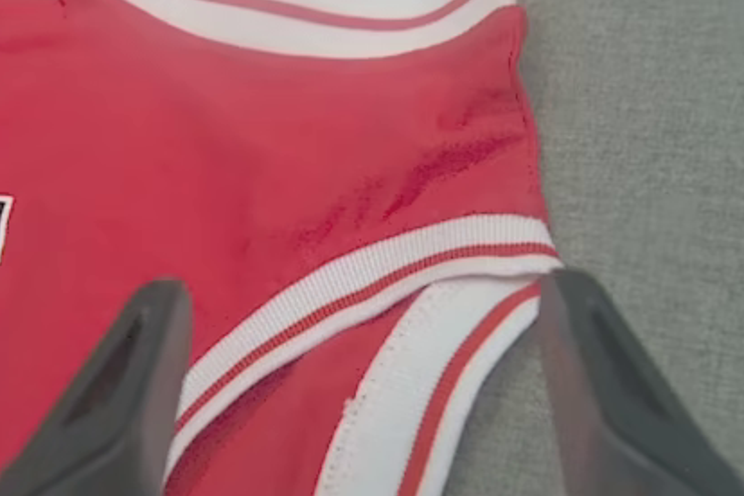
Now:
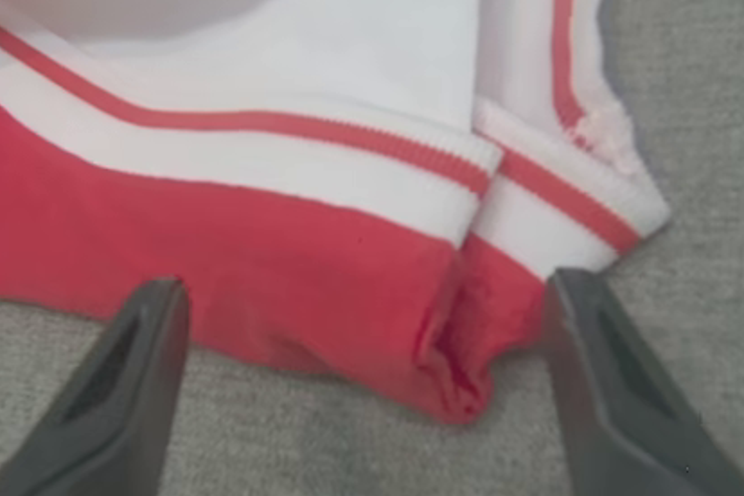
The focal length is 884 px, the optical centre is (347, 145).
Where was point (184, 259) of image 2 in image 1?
out of view
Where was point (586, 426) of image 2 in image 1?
on the gripper
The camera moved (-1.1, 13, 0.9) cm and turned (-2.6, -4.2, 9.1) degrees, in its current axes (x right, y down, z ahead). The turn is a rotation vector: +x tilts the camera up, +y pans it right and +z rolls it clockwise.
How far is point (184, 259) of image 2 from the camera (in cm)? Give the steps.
Match in image 1: out of view, so can't triangulate
Depth by eye ≈ 12.6 cm
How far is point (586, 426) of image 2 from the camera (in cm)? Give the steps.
Match in image 1: it moves with the camera, so can't triangulate
Depth by eye ≈ 8.2 cm
